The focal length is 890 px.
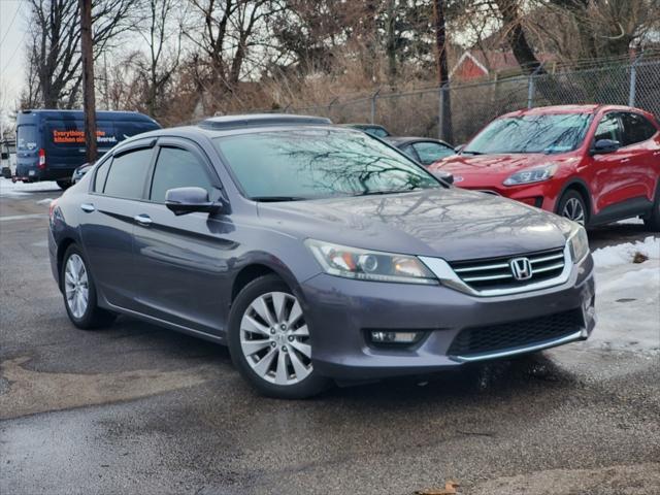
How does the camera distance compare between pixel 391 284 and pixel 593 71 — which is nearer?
pixel 391 284

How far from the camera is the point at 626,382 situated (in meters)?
4.90

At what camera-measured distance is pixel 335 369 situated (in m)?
4.45

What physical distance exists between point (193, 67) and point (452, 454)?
40753mm

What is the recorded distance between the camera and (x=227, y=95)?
39688mm

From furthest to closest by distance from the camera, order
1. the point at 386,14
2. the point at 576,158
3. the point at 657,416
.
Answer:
the point at 386,14 → the point at 576,158 → the point at 657,416

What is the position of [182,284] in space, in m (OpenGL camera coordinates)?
(-0.91, -0.23, -5.51)

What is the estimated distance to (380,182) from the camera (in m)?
5.68

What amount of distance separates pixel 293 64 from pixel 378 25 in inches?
367

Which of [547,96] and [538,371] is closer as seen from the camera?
[538,371]

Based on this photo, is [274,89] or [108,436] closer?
[108,436]

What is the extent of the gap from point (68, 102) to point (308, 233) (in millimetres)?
58210

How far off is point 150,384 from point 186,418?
754 mm

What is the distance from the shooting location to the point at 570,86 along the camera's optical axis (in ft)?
55.4

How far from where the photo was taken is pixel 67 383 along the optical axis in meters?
5.43

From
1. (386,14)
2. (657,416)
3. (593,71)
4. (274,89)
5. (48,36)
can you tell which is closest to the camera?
(657,416)

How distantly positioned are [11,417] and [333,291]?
190 cm

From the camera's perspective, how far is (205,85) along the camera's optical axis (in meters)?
42.2

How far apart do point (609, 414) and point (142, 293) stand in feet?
10.2

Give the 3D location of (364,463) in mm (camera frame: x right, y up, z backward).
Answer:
(151, -941, -3883)

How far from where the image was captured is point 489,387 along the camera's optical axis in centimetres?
490

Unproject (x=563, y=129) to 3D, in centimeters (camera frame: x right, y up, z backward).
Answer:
(262, 132, -1000)

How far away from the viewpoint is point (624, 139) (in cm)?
1041
